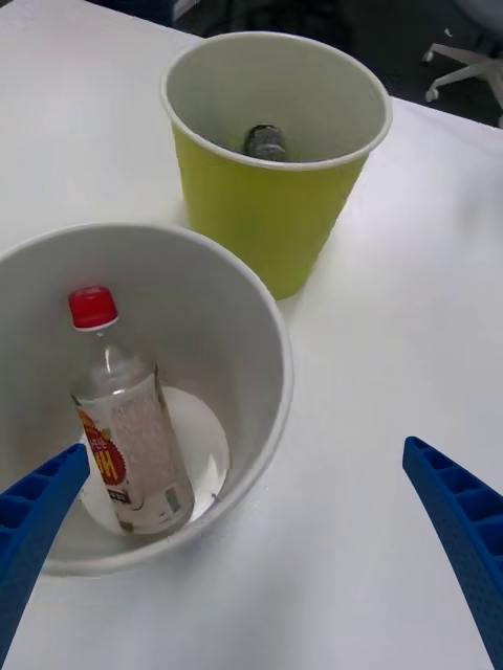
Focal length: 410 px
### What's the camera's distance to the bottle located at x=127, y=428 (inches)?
11.0

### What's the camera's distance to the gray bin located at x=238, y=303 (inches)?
10.7

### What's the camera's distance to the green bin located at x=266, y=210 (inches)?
14.3

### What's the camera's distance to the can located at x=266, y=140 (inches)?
18.1

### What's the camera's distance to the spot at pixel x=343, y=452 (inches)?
17.3

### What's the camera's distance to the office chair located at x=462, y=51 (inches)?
89.0

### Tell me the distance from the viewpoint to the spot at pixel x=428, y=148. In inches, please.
27.9

